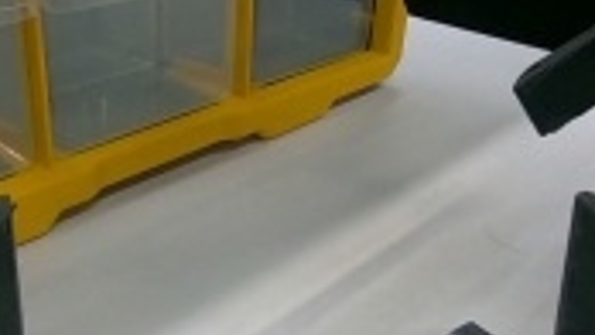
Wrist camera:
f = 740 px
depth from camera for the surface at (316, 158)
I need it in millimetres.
Approximately 392 millimetres.

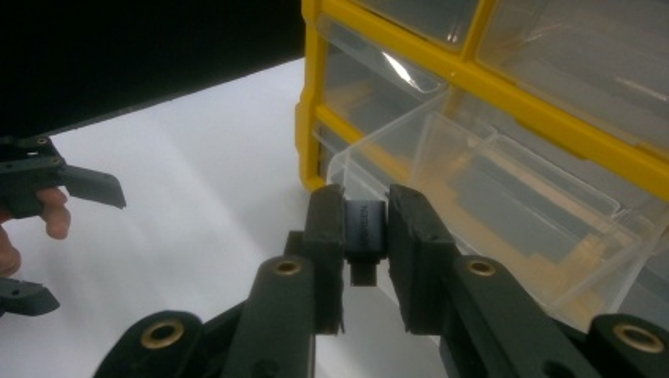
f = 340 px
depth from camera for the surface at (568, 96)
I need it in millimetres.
Approximately 164 millimetres.

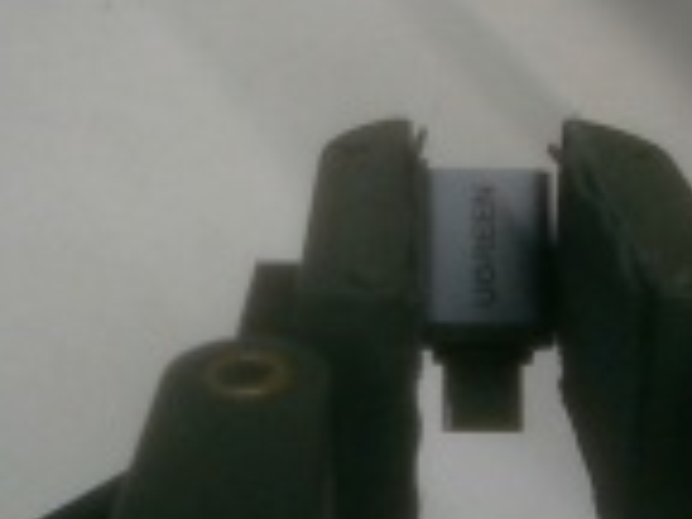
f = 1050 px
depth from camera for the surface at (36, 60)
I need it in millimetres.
Approximately 193 millimetres.

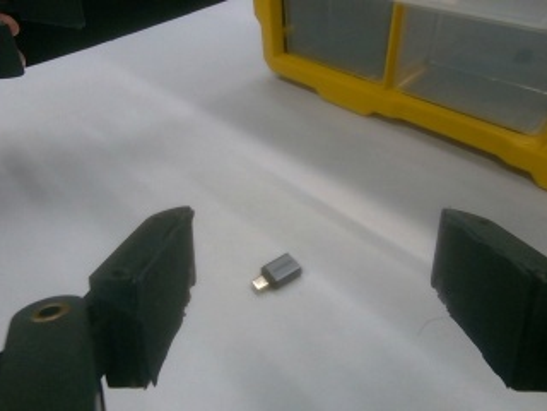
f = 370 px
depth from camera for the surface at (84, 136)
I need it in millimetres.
Approximately 328 millimetres.

